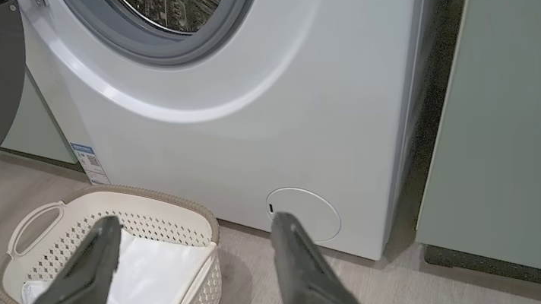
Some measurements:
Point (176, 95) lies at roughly 0.528 m from the camera.
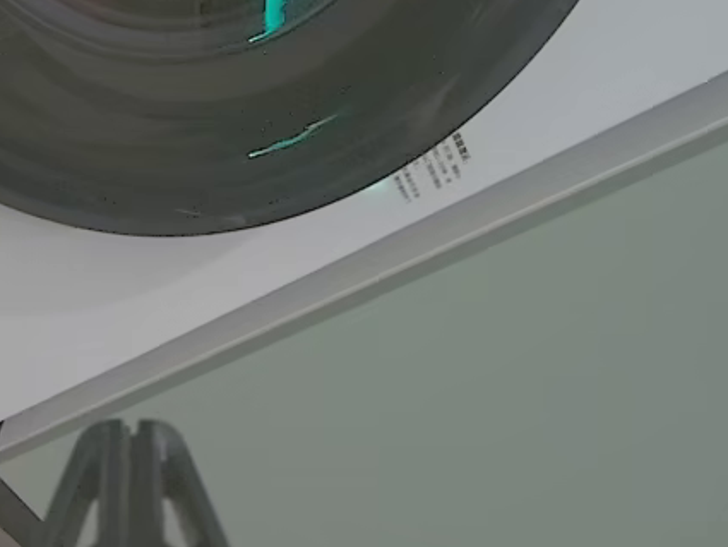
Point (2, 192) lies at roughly 0.486 m from the camera.
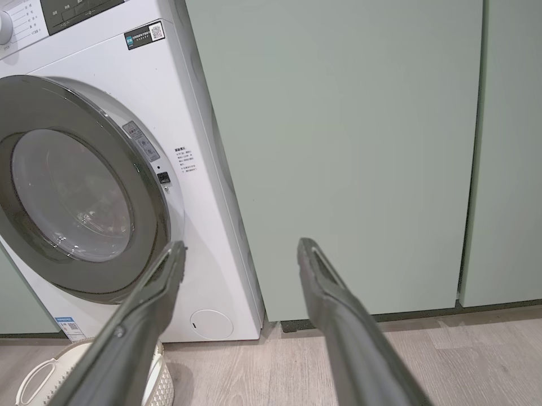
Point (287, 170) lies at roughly 0.511 m from the camera.
